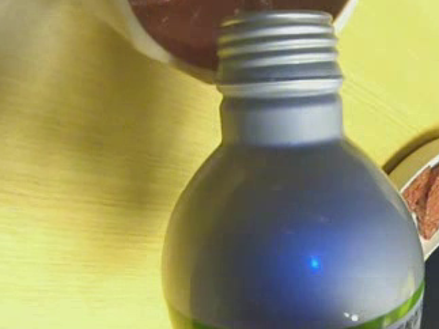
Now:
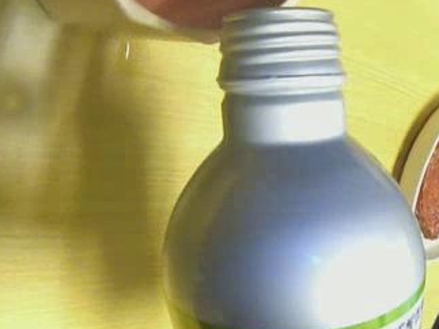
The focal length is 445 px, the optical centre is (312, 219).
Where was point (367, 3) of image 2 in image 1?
[391, 33]
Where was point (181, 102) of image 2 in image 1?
[181, 94]
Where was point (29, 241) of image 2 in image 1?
out of view
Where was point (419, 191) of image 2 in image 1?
hidden
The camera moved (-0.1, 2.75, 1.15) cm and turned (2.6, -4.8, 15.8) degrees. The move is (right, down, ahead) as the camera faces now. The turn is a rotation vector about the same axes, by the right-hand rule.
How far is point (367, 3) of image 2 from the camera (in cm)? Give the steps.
Match in image 1: (391, 33)
Lens distortion: too large to triangulate
Depth ≈ 31.1 cm
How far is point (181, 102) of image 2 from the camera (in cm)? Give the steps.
Match in image 1: (181, 94)
Lens distortion: too large to triangulate
Depth ≈ 24.6 cm
